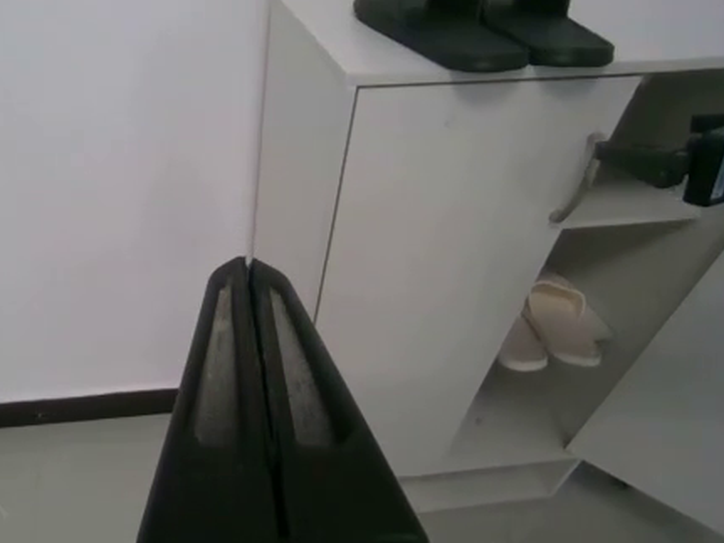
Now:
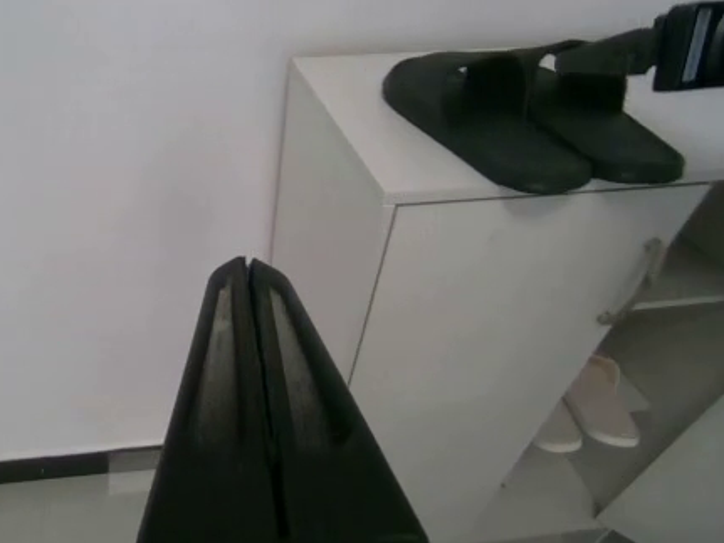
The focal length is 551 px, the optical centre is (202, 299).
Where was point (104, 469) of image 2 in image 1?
[101, 415]
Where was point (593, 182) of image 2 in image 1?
[533, 68]
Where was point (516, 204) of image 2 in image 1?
[466, 90]
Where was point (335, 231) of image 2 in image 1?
[310, 134]
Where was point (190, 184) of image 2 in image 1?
[181, 117]
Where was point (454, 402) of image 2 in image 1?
[423, 304]
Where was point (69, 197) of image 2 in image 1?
[68, 128]
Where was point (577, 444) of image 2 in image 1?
[542, 363]
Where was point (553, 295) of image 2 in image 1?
[507, 189]
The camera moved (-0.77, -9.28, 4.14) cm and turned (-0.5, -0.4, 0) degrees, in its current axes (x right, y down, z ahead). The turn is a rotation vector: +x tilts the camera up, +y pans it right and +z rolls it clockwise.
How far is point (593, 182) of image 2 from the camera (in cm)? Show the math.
Same point in image 1: (533, 68)
Lens distortion: small
Without the rotation = (533, 68) rotated by (0.5, 0.4, 0) degrees = (540, 61)
Disparity in y = 61 - 182 = -121 px
Pixels from centre = 61 - 299 = -238 px
Depth = (focal length * move down - pixels from centre * move ahead) / disparity = (551 * (-9.28) - (-238) * 4.14) / (-121) = (-5113.28 - (-985.32)) / (-121) = -4127.96 / (-121) = 34.1 cm
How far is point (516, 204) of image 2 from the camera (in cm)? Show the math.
Same point in image 1: (466, 90)
Lens distortion: small
Without the rotation = (466, 90) rotated by (0.5, 0.4, 0) degrees = (472, 84)
Disparity in y = 84 - 204 = -120 px
Pixels from centre = 84 - 299 = -215 px
Depth = (focal length * move down - pixels from centre * move ahead) / disparity = (551 * (-9.28) - (-215) * 4.14) / (-120) = (-5113.28 - (-890.1)) / (-120) = -4223.18 / (-120) = 35.2 cm
